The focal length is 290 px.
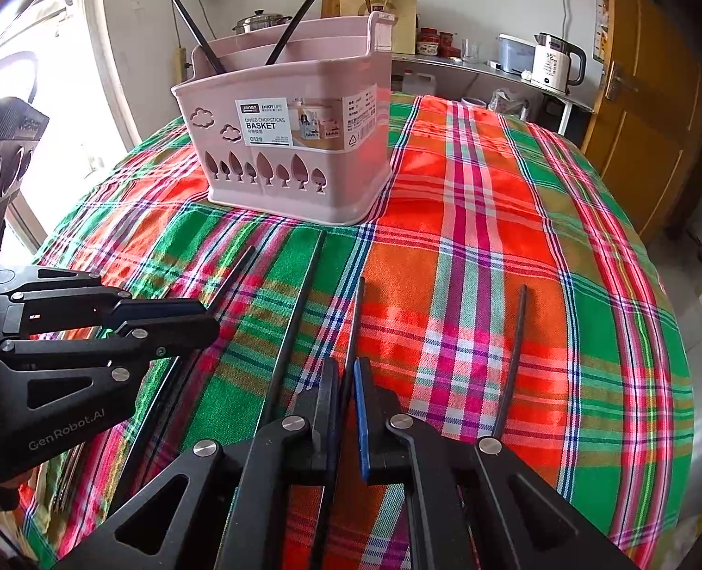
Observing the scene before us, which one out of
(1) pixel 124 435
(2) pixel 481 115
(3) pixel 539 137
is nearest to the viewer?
(1) pixel 124 435

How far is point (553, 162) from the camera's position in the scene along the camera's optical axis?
268 millimetres

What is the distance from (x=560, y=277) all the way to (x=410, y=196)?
0.124 meters

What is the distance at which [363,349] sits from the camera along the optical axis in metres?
0.132

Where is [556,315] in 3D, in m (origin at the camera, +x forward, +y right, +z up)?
(0.135, 0.121, -0.016)

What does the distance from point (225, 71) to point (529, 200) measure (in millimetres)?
275

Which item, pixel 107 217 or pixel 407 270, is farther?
pixel 107 217

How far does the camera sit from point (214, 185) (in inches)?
8.30

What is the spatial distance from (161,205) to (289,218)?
142mm

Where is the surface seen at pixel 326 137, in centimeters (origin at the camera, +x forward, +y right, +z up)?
(14.3, -1.3, 8.2)

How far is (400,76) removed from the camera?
42.47 inches

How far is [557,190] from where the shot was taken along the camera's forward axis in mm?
221

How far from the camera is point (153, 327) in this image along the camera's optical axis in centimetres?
9.5

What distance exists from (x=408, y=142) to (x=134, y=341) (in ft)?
0.955

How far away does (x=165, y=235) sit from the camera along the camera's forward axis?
0.193 m

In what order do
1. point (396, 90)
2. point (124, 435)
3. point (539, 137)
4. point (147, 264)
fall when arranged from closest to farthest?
point (124, 435), point (147, 264), point (539, 137), point (396, 90)

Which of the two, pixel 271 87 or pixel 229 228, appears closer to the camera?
pixel 271 87

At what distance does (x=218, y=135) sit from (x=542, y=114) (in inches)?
58.73

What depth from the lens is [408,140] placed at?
27.3 cm

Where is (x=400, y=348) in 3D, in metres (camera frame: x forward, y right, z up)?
(0.131, 0.023, -0.030)

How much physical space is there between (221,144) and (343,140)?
9.6 cm

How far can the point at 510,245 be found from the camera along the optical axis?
17.0cm

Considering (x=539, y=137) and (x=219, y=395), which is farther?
(x=539, y=137)
